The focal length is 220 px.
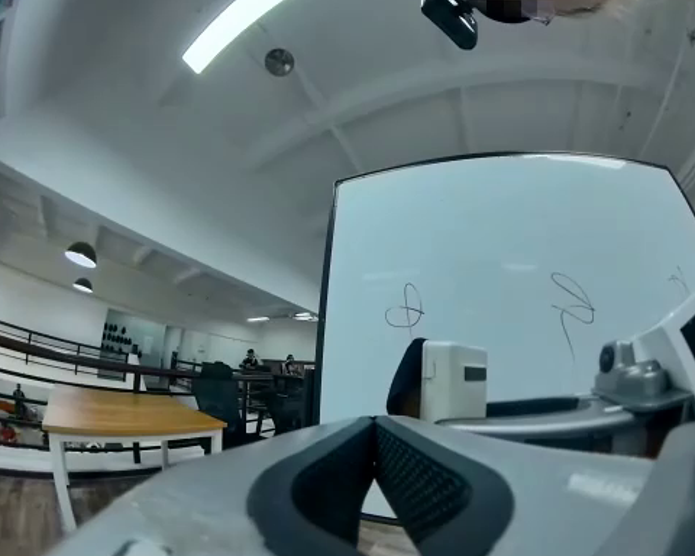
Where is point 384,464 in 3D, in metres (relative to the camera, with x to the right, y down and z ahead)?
(0.016, 0.086, 0.079)

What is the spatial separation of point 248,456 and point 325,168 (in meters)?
2.96

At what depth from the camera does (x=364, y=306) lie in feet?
1.64

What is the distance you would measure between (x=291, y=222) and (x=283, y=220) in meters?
0.16

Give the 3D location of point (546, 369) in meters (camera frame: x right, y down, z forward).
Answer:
(0.374, 0.165, 0.293)

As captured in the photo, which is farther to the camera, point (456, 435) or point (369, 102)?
point (369, 102)

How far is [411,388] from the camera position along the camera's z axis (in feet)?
0.36

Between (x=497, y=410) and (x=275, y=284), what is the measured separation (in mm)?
3381

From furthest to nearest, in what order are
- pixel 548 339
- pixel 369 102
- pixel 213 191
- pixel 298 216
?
pixel 298 216, pixel 213 191, pixel 369 102, pixel 548 339

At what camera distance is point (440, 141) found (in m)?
2.27

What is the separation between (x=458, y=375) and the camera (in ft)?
0.33

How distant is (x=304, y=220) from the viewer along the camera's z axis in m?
3.32

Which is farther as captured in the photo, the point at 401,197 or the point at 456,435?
the point at 401,197

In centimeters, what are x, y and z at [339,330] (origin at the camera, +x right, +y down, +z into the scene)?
(-1.9, 12.4, 50.2)

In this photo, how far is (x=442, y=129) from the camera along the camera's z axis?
2150mm

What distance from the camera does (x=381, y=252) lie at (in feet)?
1.74

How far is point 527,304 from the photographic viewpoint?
1.149 feet

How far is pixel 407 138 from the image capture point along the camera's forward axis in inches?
90.19

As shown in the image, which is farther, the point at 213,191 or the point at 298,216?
the point at 298,216

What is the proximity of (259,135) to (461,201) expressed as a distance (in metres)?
2.50

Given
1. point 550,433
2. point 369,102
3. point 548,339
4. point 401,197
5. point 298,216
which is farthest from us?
point 298,216

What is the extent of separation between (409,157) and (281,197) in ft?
5.99

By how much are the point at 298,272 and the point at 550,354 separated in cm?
357.5
